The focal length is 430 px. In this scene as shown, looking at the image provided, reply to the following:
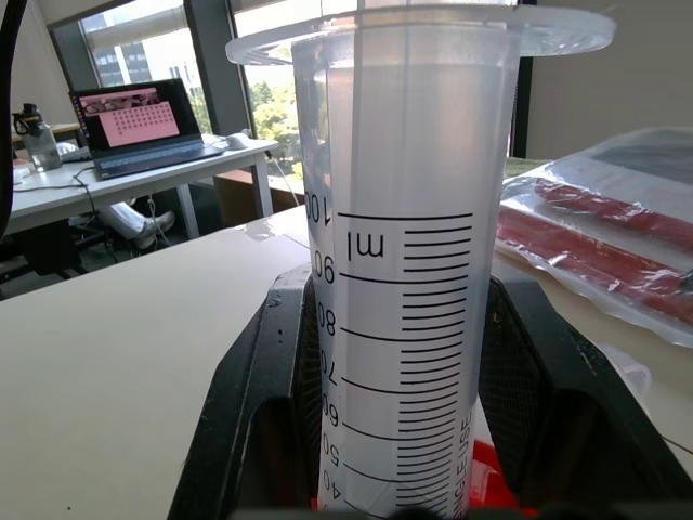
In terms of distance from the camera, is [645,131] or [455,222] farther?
[645,131]

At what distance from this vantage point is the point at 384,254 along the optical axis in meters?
0.066

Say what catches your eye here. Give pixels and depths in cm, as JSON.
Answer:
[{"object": "syringe", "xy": [405, 271], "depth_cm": 6.6}]

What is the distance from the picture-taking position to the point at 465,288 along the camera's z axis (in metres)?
0.069

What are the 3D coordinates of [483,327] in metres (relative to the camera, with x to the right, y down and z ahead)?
(0.025, 0.012, 0.076)

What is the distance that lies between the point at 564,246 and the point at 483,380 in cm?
28.1

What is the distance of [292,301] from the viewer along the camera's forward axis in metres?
0.075

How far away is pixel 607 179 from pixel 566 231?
6.2 centimetres

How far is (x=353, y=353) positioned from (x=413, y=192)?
30 mm

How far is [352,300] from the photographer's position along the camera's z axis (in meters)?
0.071

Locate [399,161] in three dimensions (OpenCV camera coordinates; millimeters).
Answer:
(8, -14, 62)

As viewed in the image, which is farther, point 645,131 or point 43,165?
point 43,165

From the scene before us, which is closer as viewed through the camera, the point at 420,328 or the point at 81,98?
the point at 420,328

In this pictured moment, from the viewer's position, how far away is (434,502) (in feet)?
0.268

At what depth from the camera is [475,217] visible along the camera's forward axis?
66 mm

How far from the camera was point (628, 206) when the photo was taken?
299mm

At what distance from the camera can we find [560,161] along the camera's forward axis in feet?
1.242
